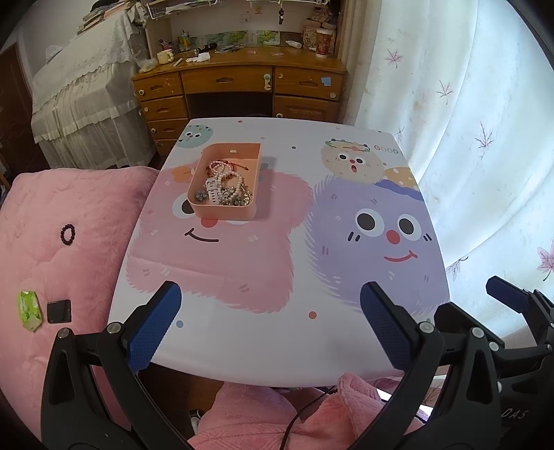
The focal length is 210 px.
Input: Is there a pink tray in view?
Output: Yes.
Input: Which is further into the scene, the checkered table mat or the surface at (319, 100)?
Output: No checkered table mat in view.
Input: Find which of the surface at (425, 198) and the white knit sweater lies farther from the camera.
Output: Not in frame.
